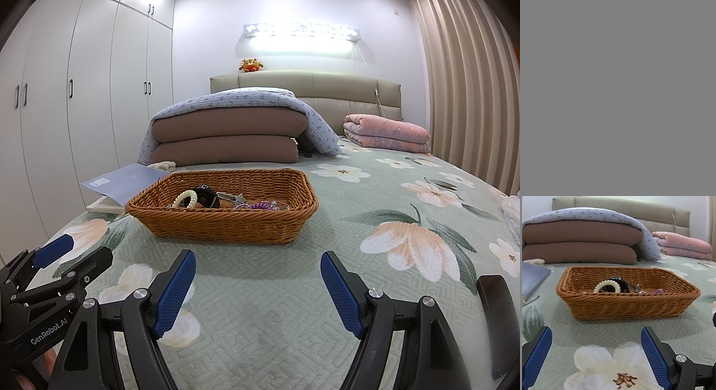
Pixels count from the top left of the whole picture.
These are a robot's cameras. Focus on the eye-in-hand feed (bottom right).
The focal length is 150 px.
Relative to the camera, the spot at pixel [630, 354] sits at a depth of 205 mm.
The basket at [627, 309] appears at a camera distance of 268 mm.
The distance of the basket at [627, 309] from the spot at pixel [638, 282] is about 161 mm.
